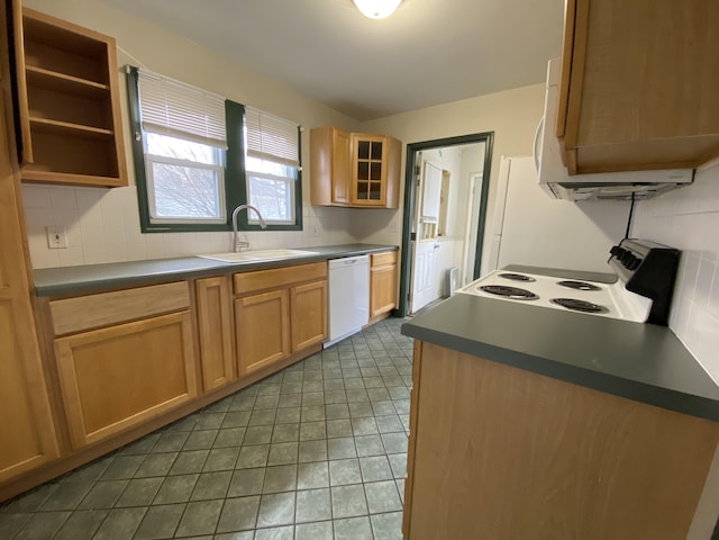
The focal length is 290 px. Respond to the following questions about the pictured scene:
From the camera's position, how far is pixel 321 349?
107 inches

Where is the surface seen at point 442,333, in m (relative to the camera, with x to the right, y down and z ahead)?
(0.21, 0.16, 0.74)

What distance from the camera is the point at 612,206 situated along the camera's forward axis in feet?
5.94

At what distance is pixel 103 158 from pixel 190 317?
108 cm

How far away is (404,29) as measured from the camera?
6.08ft

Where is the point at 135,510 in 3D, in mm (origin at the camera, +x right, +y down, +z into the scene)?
(-937, 1002, 1210)

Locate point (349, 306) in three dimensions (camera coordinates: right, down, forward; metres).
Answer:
(-0.09, 0.36, 2.85)

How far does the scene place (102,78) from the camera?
5.22ft

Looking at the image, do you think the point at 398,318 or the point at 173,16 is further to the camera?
the point at 398,318

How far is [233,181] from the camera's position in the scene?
2404 millimetres

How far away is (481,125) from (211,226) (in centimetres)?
265

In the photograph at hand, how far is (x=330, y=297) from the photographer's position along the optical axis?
2.63 metres

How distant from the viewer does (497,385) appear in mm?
715

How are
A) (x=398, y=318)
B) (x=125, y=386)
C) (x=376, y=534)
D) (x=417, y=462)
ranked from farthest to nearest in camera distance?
(x=398, y=318) → (x=125, y=386) → (x=376, y=534) → (x=417, y=462)

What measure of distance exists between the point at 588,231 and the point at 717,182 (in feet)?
4.64

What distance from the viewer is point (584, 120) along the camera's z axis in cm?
64

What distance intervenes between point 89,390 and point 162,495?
584 mm

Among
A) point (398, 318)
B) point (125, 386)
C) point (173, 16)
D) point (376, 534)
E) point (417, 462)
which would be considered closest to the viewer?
point (417, 462)

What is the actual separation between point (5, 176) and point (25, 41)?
0.90 metres

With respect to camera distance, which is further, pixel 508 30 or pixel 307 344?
pixel 307 344

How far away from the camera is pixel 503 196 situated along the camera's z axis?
7.22 ft

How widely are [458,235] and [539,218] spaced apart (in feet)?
9.79

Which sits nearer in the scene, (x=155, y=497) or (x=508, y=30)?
(x=155, y=497)
